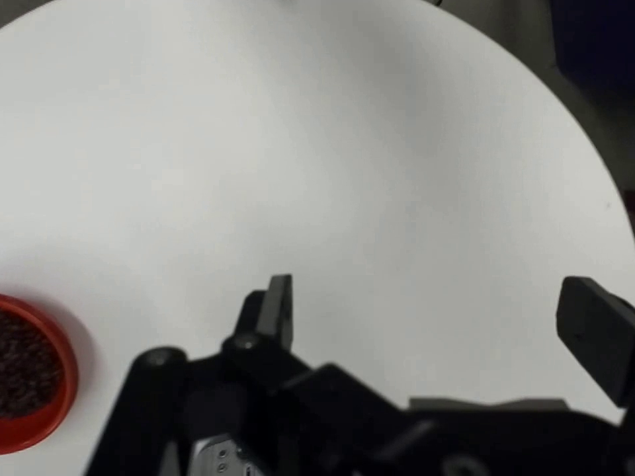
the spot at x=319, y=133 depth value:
0.49 m.
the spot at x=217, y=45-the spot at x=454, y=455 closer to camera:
The spot at x=454, y=455.
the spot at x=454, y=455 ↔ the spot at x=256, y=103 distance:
0.45 m.
